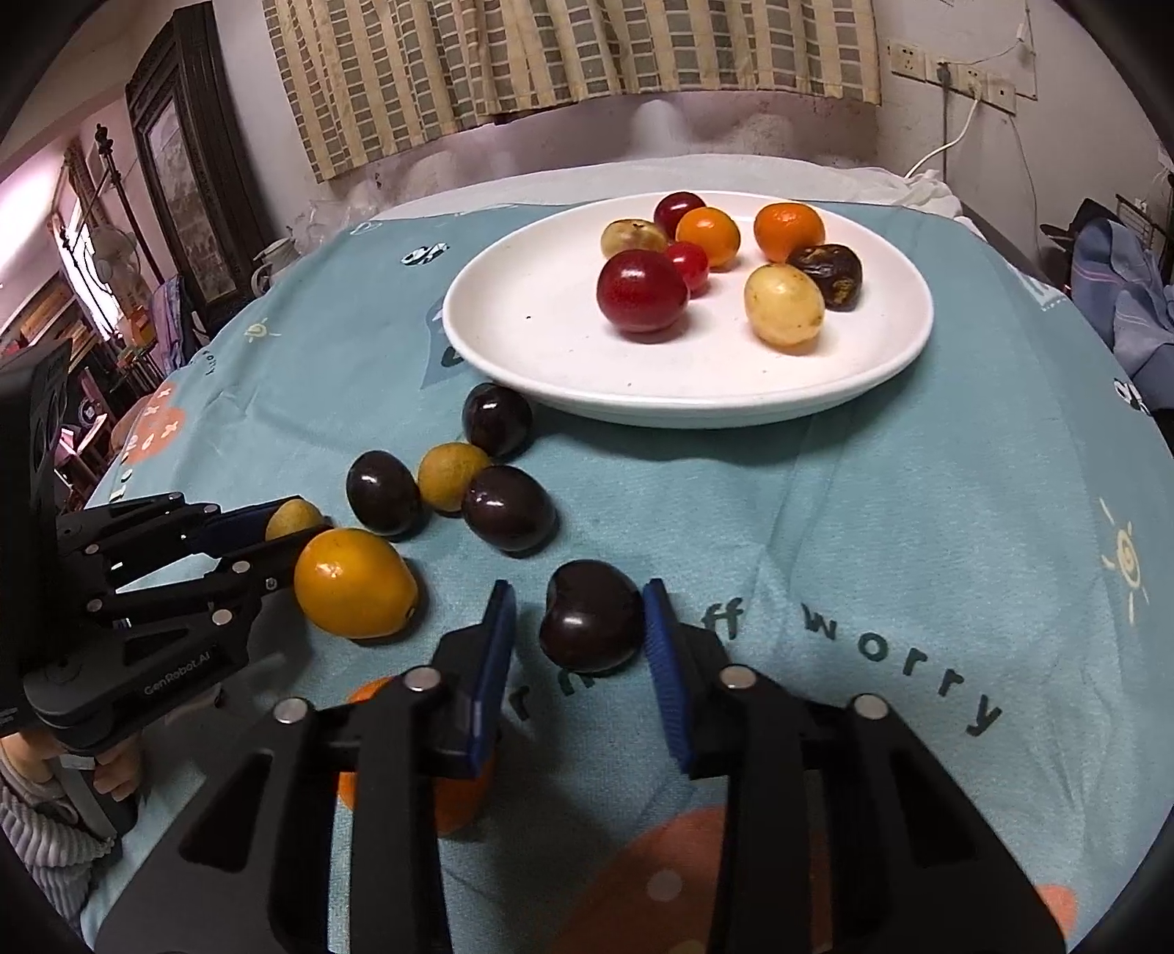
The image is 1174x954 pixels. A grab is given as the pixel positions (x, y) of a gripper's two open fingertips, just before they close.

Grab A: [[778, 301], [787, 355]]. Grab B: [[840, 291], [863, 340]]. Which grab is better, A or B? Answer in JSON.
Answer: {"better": "A", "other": "misses"}

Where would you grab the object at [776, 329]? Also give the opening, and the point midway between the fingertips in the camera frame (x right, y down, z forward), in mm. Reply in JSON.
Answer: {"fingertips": [[721, 335], [839, 318]], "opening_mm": 61, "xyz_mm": [90, -69, 180]}

